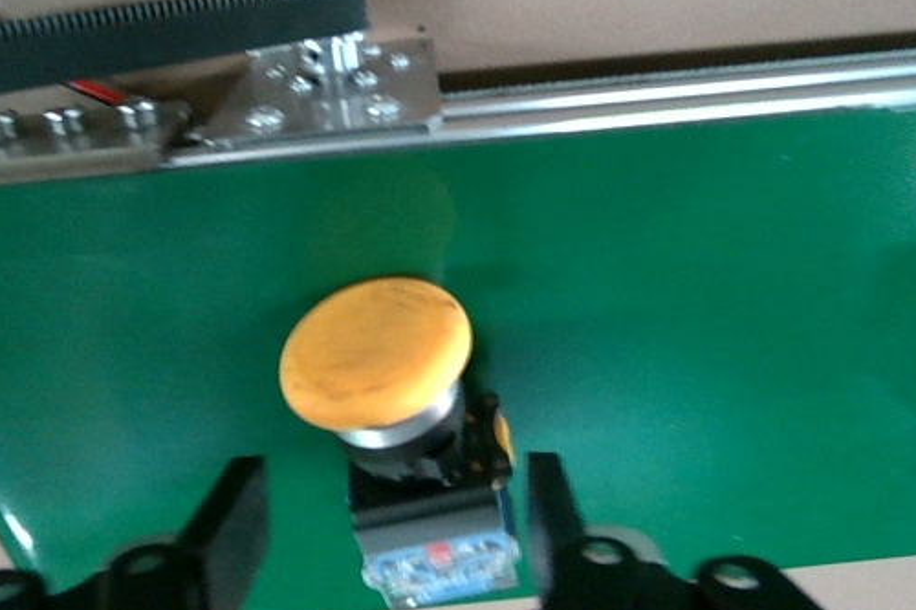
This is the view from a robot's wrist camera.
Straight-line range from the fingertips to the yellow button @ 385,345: 39mm.
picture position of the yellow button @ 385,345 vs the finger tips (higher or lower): Higher.
